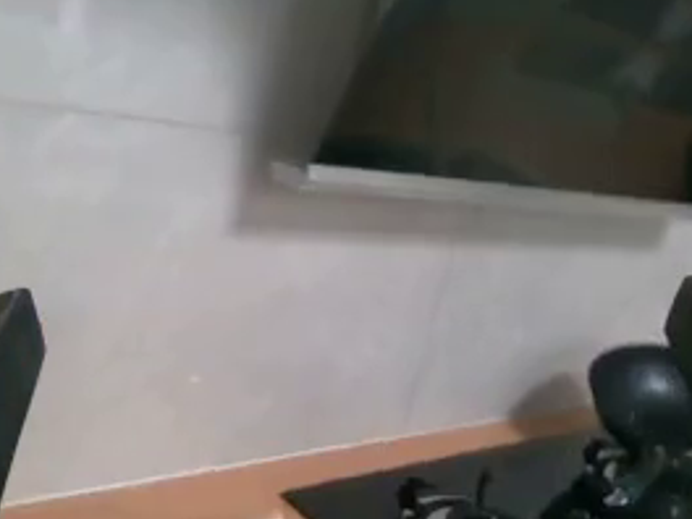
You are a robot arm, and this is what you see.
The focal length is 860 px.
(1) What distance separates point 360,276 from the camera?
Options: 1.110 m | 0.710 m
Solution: 1.110 m
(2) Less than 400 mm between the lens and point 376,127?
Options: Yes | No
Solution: No
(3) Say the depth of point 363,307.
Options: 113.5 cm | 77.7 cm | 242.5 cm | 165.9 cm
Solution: 113.5 cm
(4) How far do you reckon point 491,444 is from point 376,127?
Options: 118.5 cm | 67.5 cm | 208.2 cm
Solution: 67.5 cm
